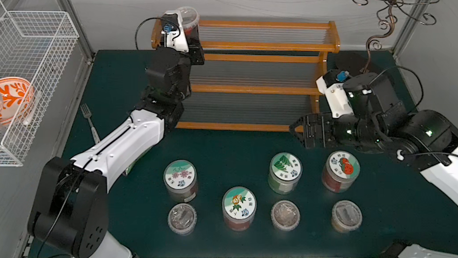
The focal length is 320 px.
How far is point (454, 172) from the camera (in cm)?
43.4
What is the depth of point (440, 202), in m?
0.470
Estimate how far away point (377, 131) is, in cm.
49.3
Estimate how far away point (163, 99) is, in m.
0.664
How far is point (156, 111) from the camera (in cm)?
63.0
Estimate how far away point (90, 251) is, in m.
0.464
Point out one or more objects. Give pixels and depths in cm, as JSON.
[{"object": "orange patterned bowl", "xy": [18, 94], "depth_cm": 69.2}, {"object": "metal scroll hook stand", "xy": [395, 3], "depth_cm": 93.0}]
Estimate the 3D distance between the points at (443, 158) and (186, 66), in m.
0.492
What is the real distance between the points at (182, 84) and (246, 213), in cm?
35.3
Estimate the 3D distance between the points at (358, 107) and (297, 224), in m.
0.399
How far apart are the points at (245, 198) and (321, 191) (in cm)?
24.3
